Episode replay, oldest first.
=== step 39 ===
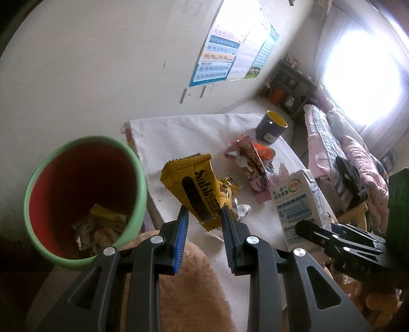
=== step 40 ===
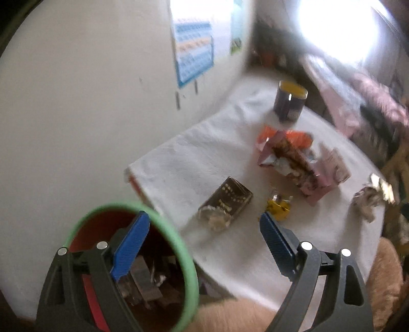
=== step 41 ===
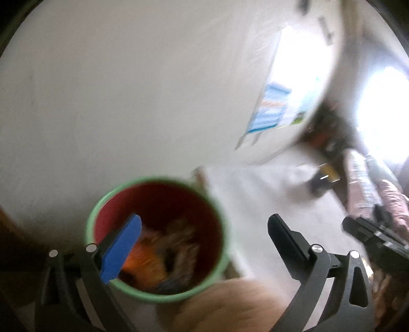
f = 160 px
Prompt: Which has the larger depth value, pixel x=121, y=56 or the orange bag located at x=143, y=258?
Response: The orange bag located at x=143, y=258.

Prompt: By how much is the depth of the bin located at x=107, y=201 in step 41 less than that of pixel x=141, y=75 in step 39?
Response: 159 millimetres.

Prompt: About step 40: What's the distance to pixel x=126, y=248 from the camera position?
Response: 73 millimetres.

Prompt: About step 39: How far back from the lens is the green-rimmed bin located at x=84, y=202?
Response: 321 millimetres.

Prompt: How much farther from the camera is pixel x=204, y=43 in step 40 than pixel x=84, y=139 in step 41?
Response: 324 millimetres.

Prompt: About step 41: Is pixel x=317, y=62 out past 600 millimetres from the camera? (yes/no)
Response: Yes.

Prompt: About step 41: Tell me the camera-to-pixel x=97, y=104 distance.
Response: 247 millimetres.

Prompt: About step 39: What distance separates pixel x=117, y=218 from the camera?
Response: 353 millimetres.

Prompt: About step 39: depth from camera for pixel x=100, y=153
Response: 269 millimetres.

